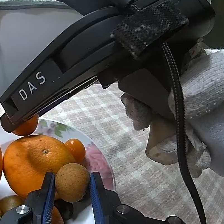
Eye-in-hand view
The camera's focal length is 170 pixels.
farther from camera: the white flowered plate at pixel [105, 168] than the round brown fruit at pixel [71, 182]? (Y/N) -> Y.
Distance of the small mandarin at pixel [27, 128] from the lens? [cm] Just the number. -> 15.0
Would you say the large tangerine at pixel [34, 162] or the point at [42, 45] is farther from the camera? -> point at [42, 45]
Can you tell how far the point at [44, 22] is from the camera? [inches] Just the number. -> 15.8
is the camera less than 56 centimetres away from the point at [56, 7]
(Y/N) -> Y.
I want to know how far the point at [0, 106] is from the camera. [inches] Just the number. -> 10.1
